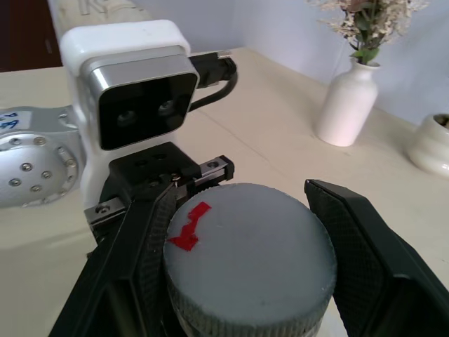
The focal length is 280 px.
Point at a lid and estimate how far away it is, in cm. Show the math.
Location: (248, 270)
Opposite edges: (164, 260), (336, 260)
Size in pixels = 336 - 164 = 172 px
Actual size ~ 4.6 cm
Distance from the camera = focal length * actual size / size in pixels = 280 * 4.6 / 172 = 7.5 cm
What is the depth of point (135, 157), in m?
0.135
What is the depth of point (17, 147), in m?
0.157
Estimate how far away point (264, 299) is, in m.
0.065
